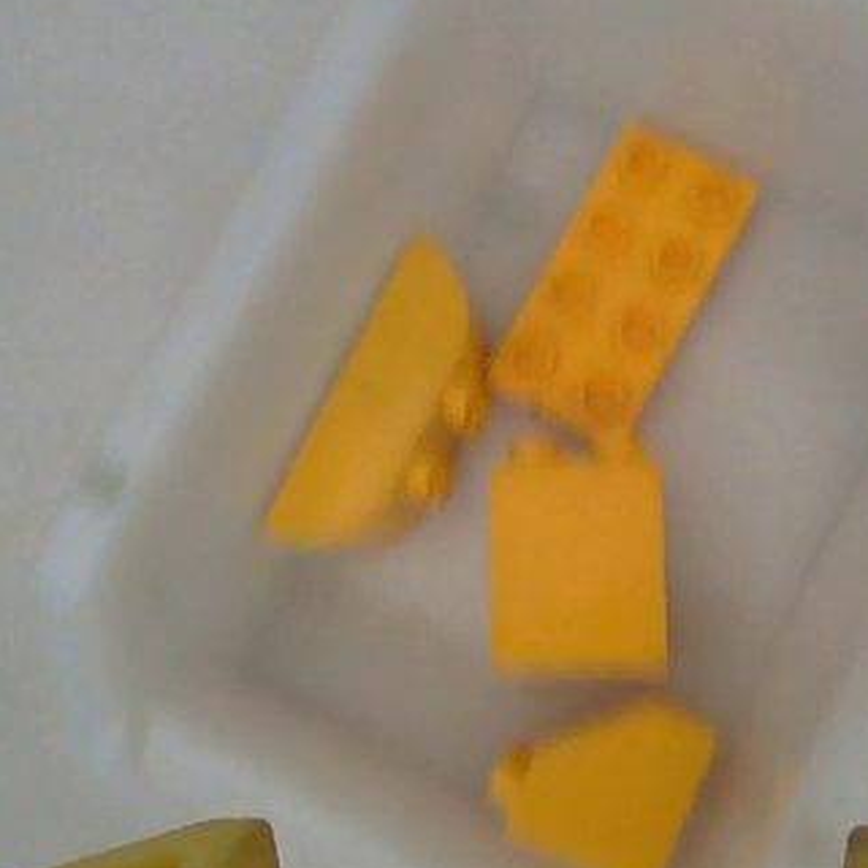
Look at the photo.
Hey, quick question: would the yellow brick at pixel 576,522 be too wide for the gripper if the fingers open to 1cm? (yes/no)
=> Yes
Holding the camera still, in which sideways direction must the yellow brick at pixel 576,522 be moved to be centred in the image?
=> left
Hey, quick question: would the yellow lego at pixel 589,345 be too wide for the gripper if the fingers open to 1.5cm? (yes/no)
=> Yes
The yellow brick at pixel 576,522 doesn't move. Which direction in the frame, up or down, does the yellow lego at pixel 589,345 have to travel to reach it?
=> down
